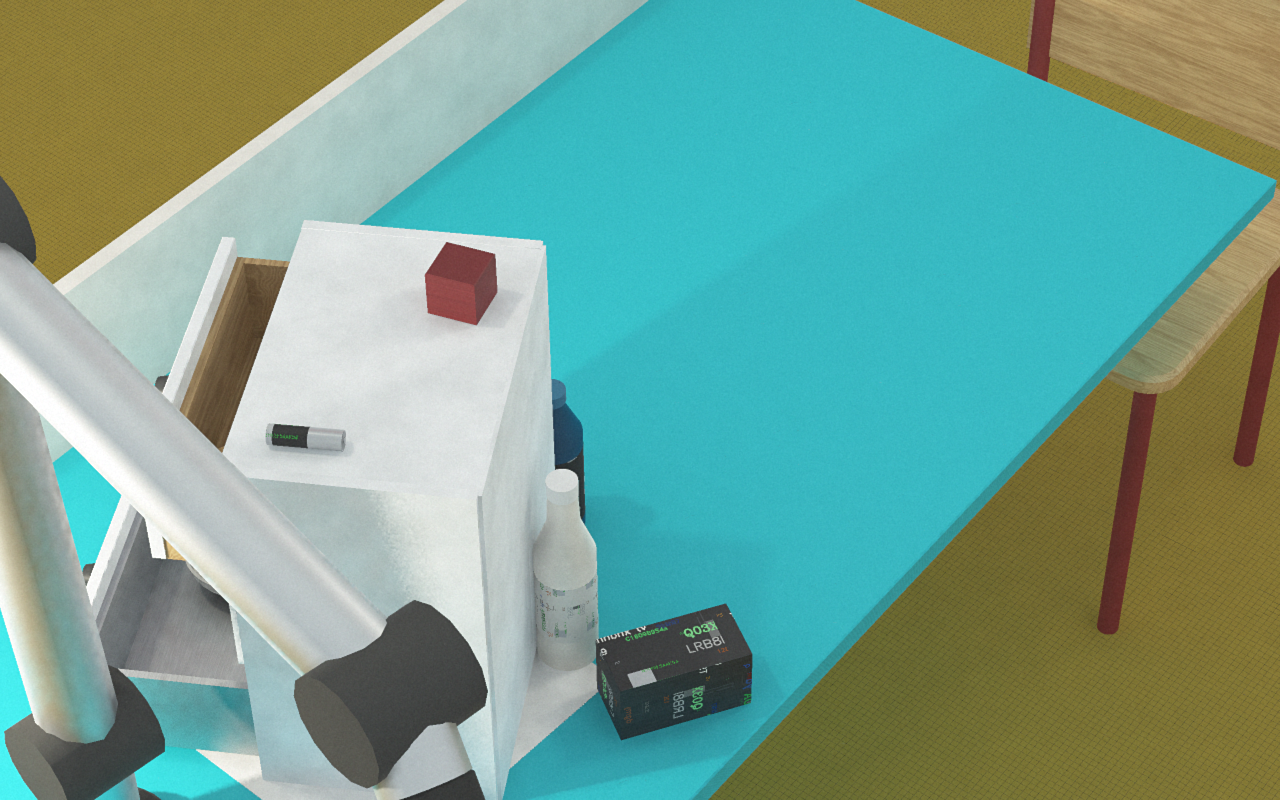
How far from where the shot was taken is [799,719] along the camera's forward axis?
355.1 cm

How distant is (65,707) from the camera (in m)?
2.351

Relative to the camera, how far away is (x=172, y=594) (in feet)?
9.050

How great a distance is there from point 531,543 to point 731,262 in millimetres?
621

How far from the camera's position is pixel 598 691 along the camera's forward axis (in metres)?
2.681

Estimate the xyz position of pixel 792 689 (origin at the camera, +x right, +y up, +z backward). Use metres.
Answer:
(0.146, -0.277, -2.684)

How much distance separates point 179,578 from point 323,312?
43.1 cm

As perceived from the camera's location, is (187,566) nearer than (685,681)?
No

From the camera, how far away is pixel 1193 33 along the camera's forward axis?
11.488 feet

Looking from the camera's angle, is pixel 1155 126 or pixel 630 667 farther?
pixel 1155 126

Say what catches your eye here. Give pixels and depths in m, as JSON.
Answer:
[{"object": "battery", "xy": [305, 437], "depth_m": 2.338}, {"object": "box", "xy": [674, 671], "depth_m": 2.606}]

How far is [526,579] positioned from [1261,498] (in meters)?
1.544

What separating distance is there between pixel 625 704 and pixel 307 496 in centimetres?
43.0

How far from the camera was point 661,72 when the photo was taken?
338.7 cm

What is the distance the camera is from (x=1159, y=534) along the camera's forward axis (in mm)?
3779

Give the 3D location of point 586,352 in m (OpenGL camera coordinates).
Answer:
(-0.058, 0.051, -3.028)

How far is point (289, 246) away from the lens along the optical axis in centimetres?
309.2

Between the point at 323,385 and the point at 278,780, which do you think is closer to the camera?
the point at 323,385
